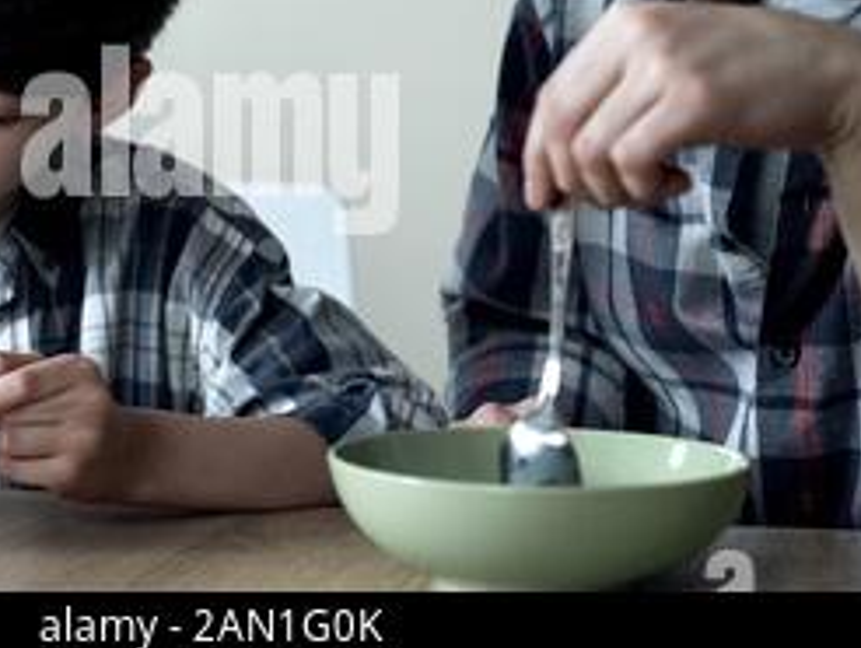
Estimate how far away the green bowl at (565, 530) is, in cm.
84.5
